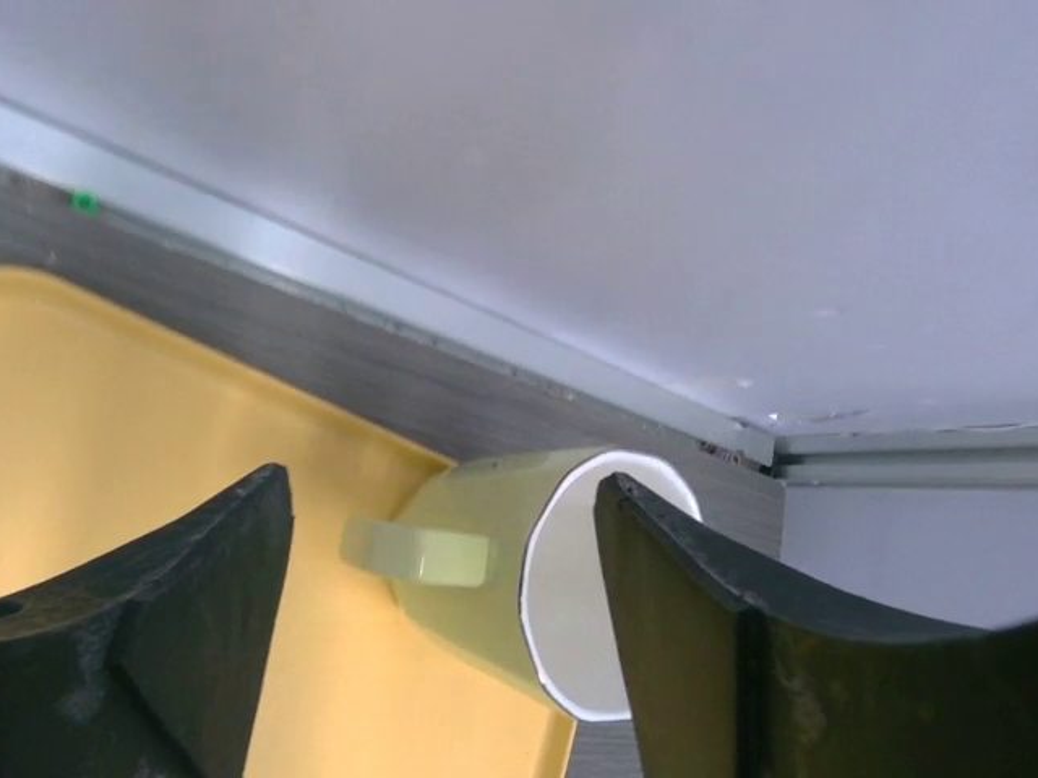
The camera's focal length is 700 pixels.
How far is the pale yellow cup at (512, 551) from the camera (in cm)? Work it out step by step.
Actual size ~ 6.9 cm
Endpoints: (474, 660), (548, 452)
Size in the image = sqrt((548 - 474)**2 + (660 - 452)**2) = 221 px
Distance = focal length * actual size / size in the image = 700 * 6.9 / 221 = 21.9 cm
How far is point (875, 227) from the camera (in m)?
0.219
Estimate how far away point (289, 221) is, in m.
0.298
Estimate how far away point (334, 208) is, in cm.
28.1
